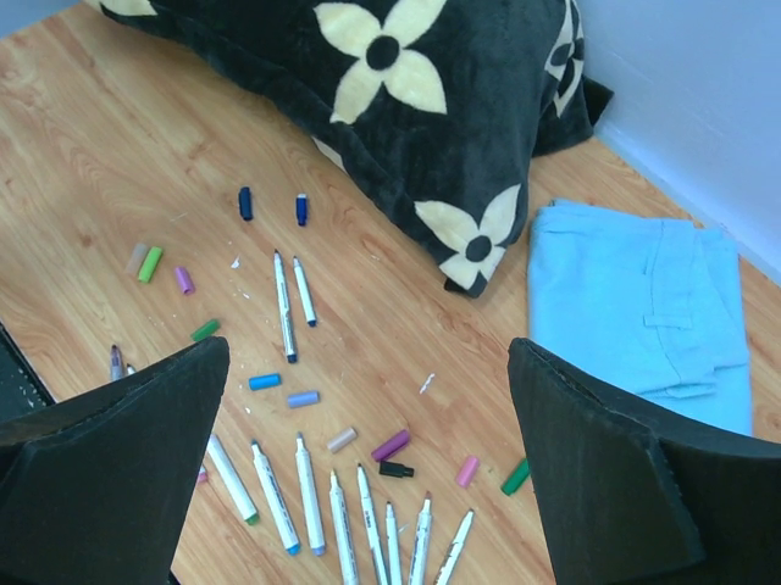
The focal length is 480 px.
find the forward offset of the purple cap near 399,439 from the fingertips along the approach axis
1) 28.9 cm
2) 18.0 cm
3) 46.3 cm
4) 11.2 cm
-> 4
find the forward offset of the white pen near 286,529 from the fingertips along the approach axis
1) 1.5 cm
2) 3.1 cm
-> 2
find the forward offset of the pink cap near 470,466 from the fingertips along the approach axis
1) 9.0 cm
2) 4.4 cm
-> 1
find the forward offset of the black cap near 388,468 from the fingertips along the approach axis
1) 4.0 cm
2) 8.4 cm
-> 2
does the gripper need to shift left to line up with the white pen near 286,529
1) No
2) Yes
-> 2
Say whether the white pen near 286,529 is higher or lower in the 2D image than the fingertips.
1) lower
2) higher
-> 1
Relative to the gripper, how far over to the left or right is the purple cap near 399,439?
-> right by 1.9 cm
